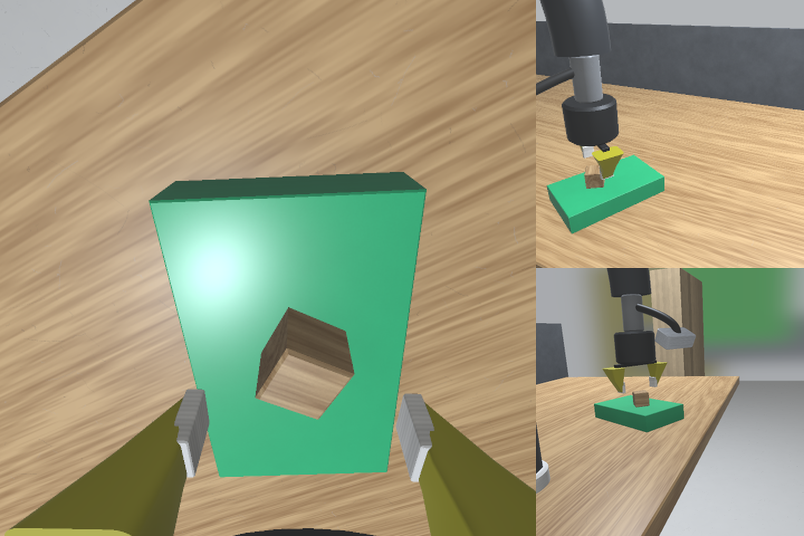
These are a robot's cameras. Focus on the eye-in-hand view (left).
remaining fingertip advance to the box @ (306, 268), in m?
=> 0.033 metres.
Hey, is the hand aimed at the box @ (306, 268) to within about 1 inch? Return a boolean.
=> False
